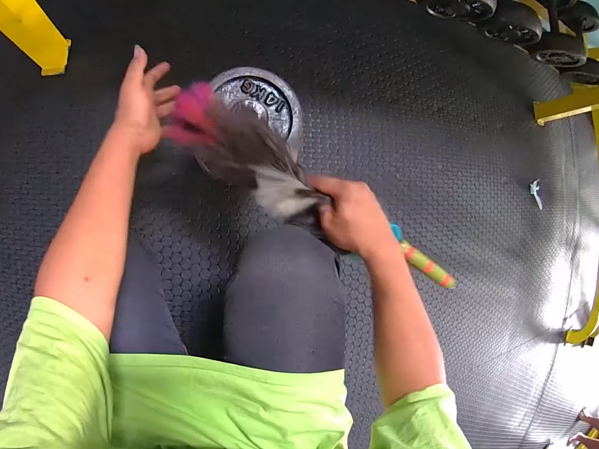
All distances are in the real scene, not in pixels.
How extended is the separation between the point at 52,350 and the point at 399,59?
0.907 metres

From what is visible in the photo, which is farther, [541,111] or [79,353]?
[541,111]

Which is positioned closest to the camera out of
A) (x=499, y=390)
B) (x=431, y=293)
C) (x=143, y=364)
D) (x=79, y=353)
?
(x=79, y=353)

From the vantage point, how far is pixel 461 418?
94.1cm

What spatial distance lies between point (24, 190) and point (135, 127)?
42.8 centimetres

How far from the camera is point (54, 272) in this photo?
0.763 feet

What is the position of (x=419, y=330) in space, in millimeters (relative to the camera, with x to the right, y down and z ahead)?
(142, 124, 344)

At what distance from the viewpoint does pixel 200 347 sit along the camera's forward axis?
0.634 meters

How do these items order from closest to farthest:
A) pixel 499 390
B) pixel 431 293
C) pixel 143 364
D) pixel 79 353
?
pixel 79 353
pixel 143 364
pixel 431 293
pixel 499 390

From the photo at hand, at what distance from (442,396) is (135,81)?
51.2cm

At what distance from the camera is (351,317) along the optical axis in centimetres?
45.0

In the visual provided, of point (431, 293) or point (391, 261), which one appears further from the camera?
point (431, 293)

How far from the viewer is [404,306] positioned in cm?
34.3

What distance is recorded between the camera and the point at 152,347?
0.383 metres

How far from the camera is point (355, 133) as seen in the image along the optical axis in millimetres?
708

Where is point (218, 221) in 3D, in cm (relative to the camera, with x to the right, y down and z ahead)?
(-15.9, -0.5, 62.5)

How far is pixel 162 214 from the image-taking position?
595mm

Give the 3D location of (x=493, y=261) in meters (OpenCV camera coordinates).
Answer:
(0.619, 0.131, 0.886)

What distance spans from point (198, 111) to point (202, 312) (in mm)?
421

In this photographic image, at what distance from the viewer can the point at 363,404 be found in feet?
1.532

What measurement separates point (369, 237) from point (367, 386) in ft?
0.891

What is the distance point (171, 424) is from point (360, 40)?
889 millimetres

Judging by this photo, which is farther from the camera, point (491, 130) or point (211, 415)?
point (491, 130)
